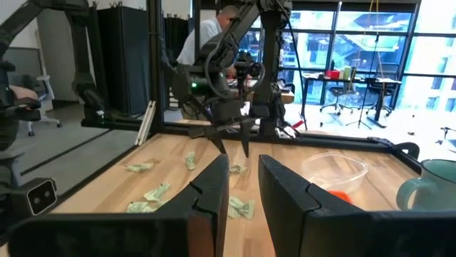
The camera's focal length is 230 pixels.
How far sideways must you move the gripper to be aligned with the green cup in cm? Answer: right by 30.4
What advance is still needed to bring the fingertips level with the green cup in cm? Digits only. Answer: 19.9
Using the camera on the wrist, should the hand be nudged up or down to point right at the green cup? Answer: down
